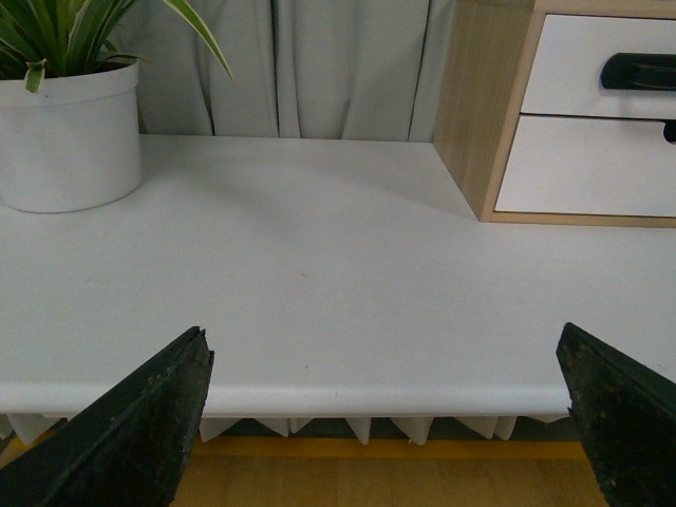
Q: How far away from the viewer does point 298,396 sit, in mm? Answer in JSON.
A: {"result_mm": 265}
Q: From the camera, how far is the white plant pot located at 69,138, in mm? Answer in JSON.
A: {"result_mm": 400}
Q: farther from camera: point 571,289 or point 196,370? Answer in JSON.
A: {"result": "point 571,289"}
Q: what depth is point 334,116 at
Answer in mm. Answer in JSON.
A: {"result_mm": 652}
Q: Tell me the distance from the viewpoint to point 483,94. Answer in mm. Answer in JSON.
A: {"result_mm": 441}
